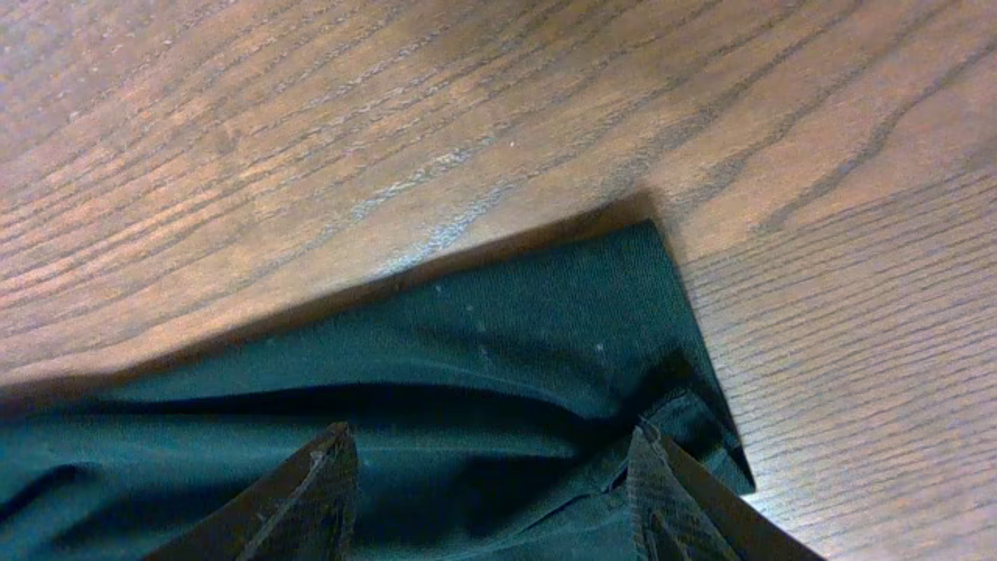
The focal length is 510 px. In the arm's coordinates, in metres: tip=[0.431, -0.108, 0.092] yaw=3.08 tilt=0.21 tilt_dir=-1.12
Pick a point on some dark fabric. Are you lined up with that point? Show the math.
Dark fabric: at (493, 374)
Where the gripper would land: (521, 309)
Gap right in the image ≈ -0.010 m
Gap up in the image ≈ -0.027 m
Image right, in the arm's axes = (cos(yaw), sin(yaw)) = (cos(3.08), sin(3.08)) = (-0.998, 0.062)
Image up, in the arm's axes = (-sin(yaw), cos(yaw)) = (-0.062, -0.998)
Move = gap right · image right + gap up · image up = -0.010 · (-0.998, 0.062) + (-0.027) · (-0.062, -0.998) = (0.012, 0.026) m
New position = tip + move = (0.431, -0.108) + (0.012, 0.026) = (0.443, -0.082) m
Distance to move = √(0.012² + 0.026²) = 0.029 m
Lined up (within 0.02 m)? 0.029 ≥ 0.02, so no
